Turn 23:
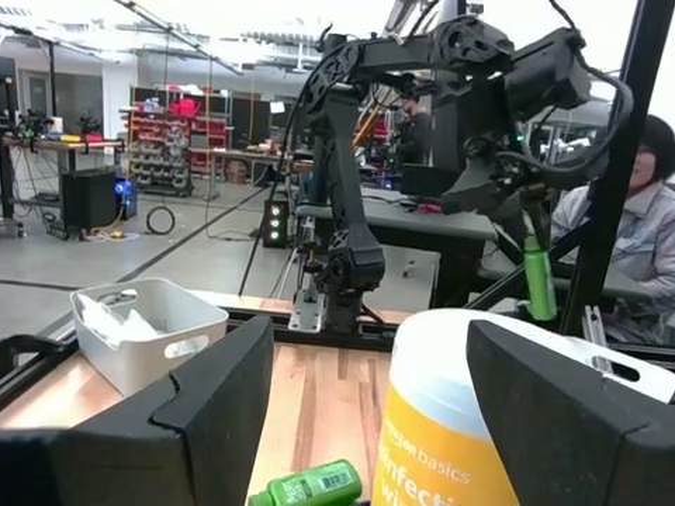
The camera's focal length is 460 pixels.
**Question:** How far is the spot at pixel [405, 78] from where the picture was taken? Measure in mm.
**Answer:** 636

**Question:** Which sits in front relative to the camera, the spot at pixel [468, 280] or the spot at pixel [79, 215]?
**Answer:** spot at pixel [468, 280]

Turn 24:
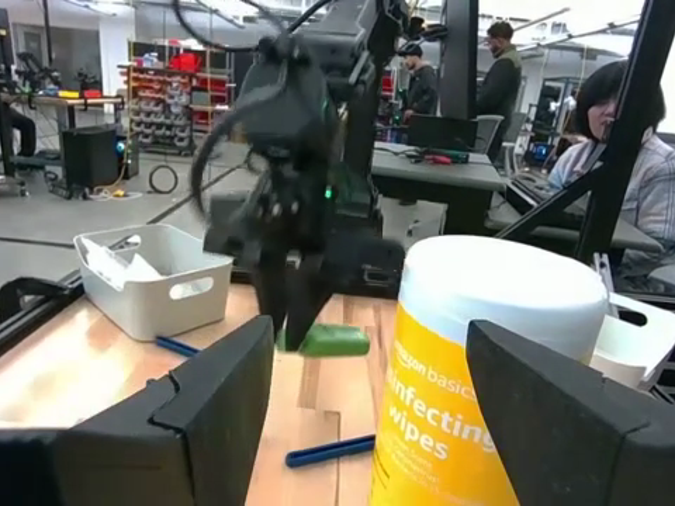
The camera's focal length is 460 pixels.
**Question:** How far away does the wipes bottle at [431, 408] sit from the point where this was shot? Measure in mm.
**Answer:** 236

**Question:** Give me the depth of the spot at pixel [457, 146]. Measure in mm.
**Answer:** 1224

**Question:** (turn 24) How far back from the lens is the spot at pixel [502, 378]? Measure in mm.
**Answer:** 89

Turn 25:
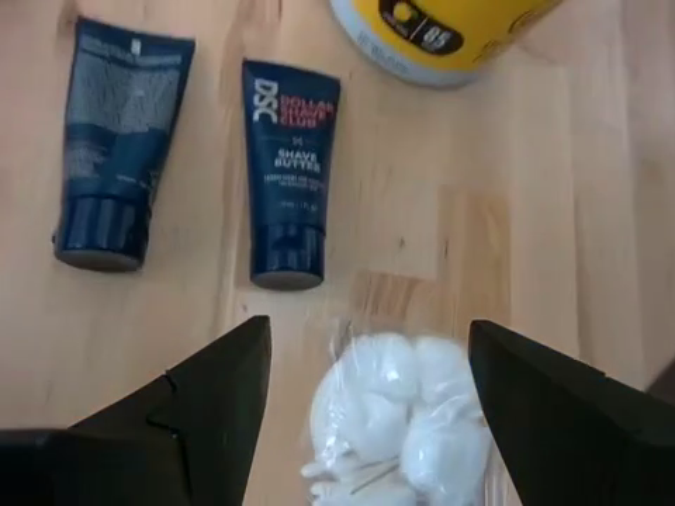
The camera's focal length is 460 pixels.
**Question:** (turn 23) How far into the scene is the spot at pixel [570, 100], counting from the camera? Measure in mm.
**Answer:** 461

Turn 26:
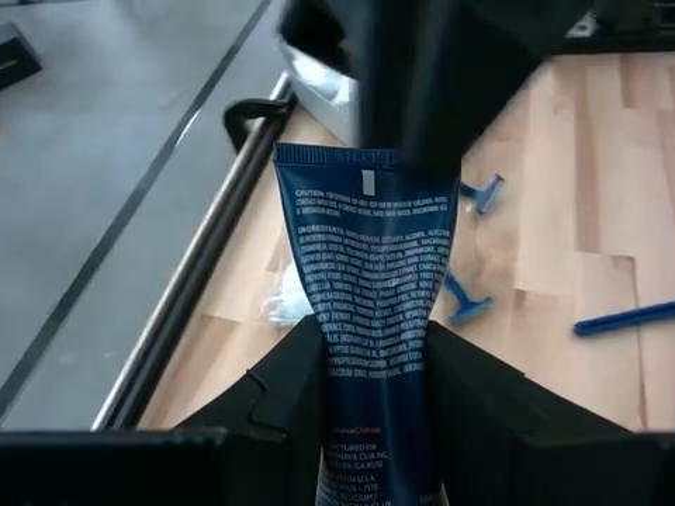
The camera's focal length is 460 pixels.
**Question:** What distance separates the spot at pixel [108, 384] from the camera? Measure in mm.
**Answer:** 1360

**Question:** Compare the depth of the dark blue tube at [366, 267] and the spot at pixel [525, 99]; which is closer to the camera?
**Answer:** dark blue tube at [366, 267]

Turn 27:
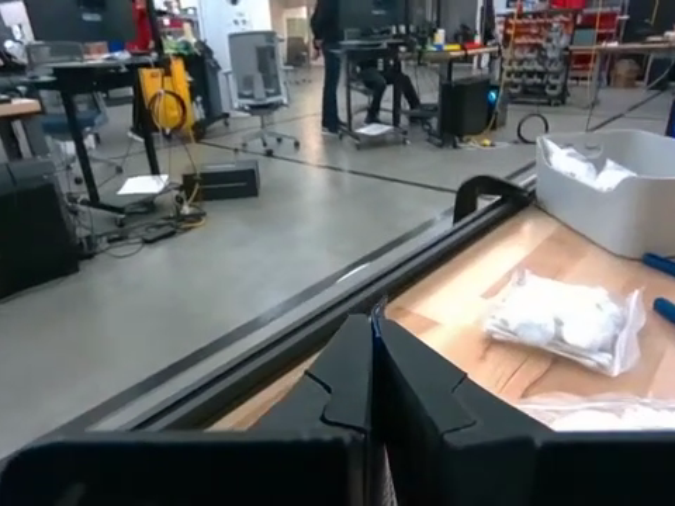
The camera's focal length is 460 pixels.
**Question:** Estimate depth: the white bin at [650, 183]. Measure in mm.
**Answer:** 392

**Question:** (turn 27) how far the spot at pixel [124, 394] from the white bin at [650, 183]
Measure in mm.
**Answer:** 1584

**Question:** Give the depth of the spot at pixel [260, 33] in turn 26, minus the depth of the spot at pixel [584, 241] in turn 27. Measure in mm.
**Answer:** 1935

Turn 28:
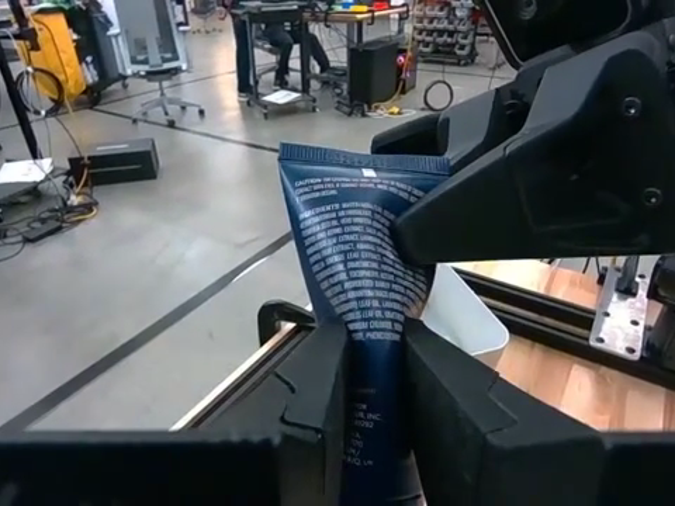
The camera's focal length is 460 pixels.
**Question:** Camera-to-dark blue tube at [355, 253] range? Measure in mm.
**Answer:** 104

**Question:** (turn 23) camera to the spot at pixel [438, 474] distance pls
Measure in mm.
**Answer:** 227

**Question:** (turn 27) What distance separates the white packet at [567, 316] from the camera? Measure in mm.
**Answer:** 313

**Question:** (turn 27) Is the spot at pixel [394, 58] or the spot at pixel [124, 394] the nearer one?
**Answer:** spot at pixel [124, 394]

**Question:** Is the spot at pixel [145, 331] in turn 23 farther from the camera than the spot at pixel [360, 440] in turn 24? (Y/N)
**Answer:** Y

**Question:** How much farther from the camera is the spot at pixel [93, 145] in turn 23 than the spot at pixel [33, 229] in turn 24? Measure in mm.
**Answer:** 1072

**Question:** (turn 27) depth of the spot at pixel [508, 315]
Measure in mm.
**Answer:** 324

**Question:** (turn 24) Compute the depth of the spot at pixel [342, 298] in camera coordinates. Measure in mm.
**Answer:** 688

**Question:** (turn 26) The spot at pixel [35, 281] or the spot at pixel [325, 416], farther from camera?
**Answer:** spot at pixel [35, 281]

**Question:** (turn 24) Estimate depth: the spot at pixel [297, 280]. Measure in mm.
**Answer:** 364

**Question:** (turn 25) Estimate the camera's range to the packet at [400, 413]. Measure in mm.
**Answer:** 176

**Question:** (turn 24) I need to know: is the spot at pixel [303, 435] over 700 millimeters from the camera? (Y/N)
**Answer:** N

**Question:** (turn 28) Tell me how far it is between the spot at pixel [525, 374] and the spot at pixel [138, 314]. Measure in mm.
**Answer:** 1764

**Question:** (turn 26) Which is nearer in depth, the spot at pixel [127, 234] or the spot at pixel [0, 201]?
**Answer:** spot at pixel [127, 234]

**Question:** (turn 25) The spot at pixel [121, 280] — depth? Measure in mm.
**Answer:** 170

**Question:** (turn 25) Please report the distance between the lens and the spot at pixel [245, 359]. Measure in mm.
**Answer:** 83

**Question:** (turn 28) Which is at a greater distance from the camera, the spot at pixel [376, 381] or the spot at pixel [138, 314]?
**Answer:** spot at pixel [138, 314]

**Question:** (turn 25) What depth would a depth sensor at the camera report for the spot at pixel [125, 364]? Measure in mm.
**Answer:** 165

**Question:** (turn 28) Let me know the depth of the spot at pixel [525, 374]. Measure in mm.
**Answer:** 501

